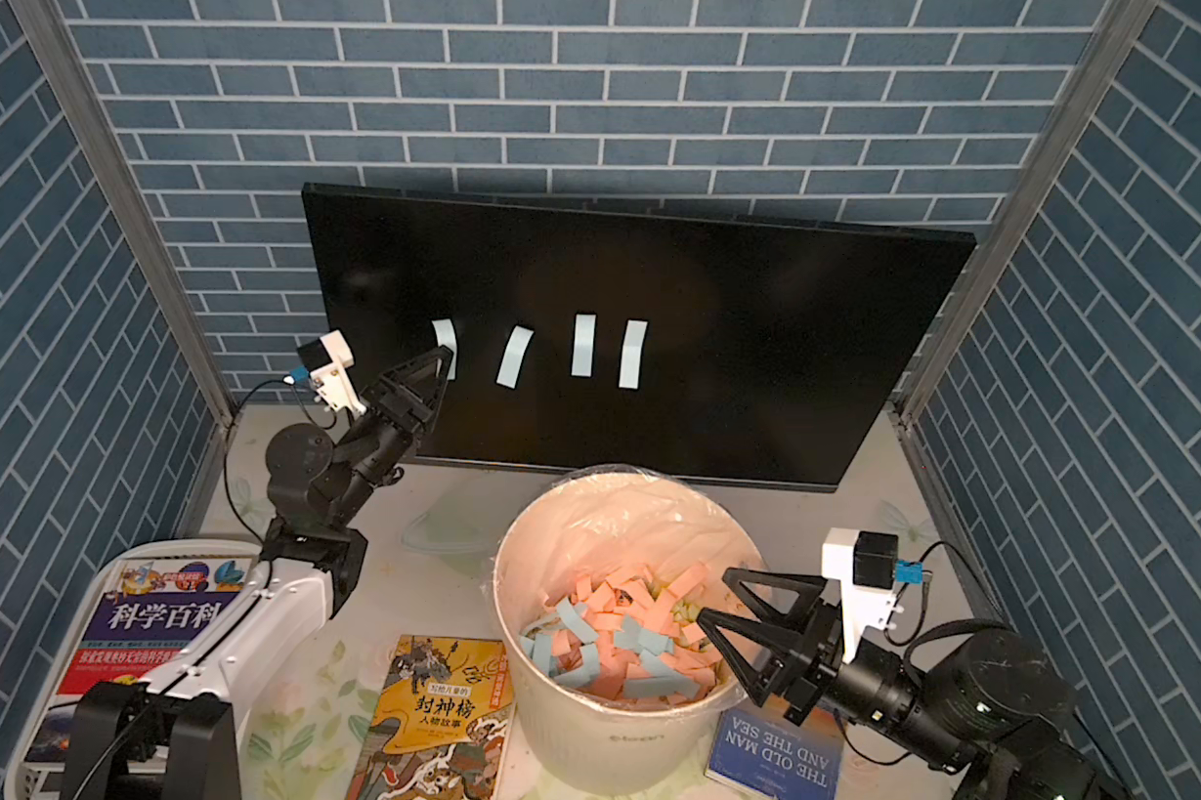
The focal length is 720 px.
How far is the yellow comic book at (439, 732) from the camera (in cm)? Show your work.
Actual span ≈ 16.9 cm
Edge pixels: (373, 719), (505, 746)
Span in the image = √((505 − 373)² + (746 − 719)²) = 135 px
Distance from the camera = focal length × actual span / span in the image = 720 × 16.9 / 135 = 90.1 cm
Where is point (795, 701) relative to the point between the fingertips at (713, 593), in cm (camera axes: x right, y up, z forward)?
4.6, -6.9, -5.8
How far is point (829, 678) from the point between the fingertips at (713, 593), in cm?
11.1
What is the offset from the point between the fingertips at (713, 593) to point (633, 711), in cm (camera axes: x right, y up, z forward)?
-6.3, -10.0, 1.2
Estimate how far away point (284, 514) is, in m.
0.626
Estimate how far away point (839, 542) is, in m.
0.506
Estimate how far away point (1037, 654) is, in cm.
45.7
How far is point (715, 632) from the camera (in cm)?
55.1
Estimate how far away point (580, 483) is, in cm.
75.0
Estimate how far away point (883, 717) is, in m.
0.516
